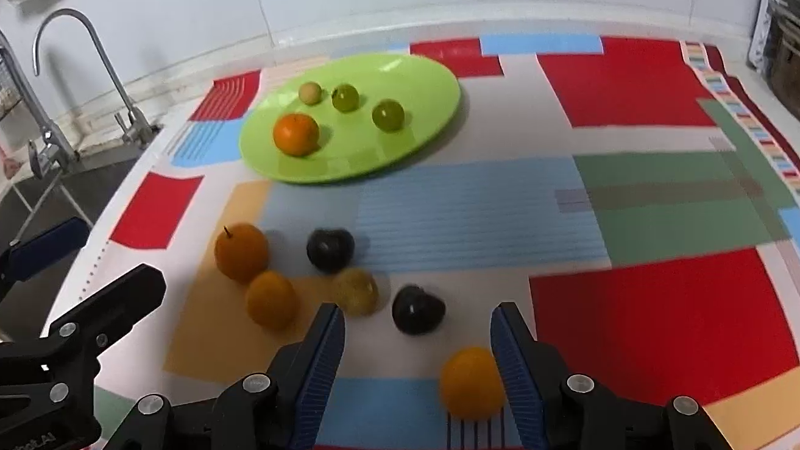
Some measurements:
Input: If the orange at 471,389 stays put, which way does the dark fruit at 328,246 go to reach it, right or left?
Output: Right
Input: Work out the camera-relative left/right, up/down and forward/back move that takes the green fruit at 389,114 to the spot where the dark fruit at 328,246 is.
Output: Left 3.0 cm, then down 10.4 cm, then back 9.0 cm
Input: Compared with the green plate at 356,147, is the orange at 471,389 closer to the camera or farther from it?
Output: Closer
